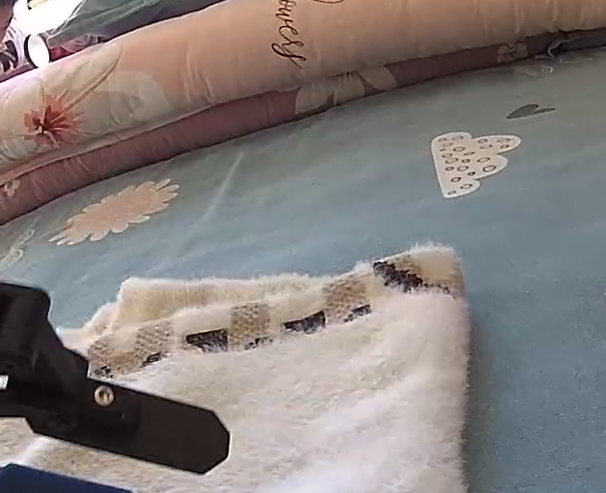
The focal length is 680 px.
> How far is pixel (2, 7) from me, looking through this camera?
125.0 centimetres
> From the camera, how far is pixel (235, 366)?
30.2 centimetres
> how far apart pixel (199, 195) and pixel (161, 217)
4.4 centimetres
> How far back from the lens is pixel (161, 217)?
64.7 centimetres
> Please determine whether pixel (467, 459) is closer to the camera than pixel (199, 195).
Yes
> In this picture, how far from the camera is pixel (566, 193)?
40.6 centimetres
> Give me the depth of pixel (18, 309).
14.2 centimetres
